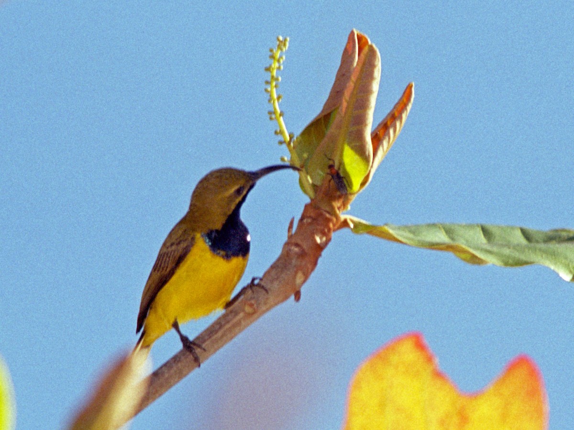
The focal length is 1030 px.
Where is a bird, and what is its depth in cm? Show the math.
Pixel: (200, 257)
Edge pixels: (148, 348), (244, 171)
Span in the image = √((244 - 148)² + (348 - 171)²) = 201 px
Real span ≈ 8.5 cm
Depth = focal length · real span / span in the image = 1030 · 8.5 / 201 = 43.6 cm
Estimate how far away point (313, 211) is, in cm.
31.4
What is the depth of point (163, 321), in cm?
43.4
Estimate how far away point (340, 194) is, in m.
0.318
